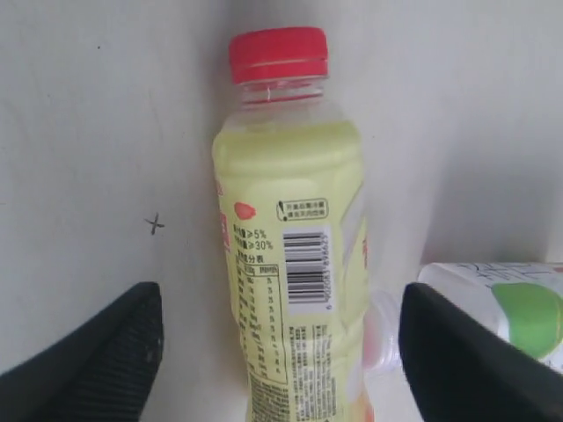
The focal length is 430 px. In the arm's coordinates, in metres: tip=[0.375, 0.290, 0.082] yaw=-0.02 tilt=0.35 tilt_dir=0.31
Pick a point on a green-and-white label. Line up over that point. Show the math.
Green-and-white label: at (519, 302)
Spot straight below the gripper: (231, 240)
Error right in the image ≈ 0.148 m
Error up in the image ≈ -0.044 m
Image right, in the arm's axes = (cos(yaw), sin(yaw)) = (cos(-0.02), sin(-0.02)) = (1.000, -0.020)
Image up, in the arm's axes = (-sin(yaw), cos(yaw)) = (0.020, 1.000)
Move = error right * image right + error up * image up = 0.148 * (1.000, -0.020) + (-0.044) * (0.020, 1.000) = (0.147, -0.047) m
Target = tip + move = (0.375, 0.290) + (0.147, -0.047) = (0.522, 0.243) m
Distance to move = sqrt(0.147^2 + (-0.047)^2) = 0.154 m
Lined up before the move (within 0.02 m)? 0.154 >= 0.02, so no
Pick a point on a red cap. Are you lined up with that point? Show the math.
Red cap: at (279, 56)
Spot straight below the gripper: (231, 240)
Error right in the image ≈ 0.018 m
Error up in the image ≈ 0.072 m
Image right, in the arm's axes = (cos(yaw), sin(yaw)) = (cos(-0.02), sin(-0.02)) = (1.000, -0.020)
Image up, in the arm's axes = (-sin(yaw), cos(yaw)) = (0.020, 1.000)
Move = error right * image right + error up * image up = 0.018 * (1.000, -0.020) + 0.072 * (0.020, 1.000) = (0.019, 0.072) m
Target = tip + move = (0.375, 0.290) + (0.019, 0.072) = (0.394, 0.362) m
Distance to move = sqrt(0.019^2 + 0.072^2) = 0.074 m
Lined up (within 0.02 m)? 0.074 >= 0.02, so no
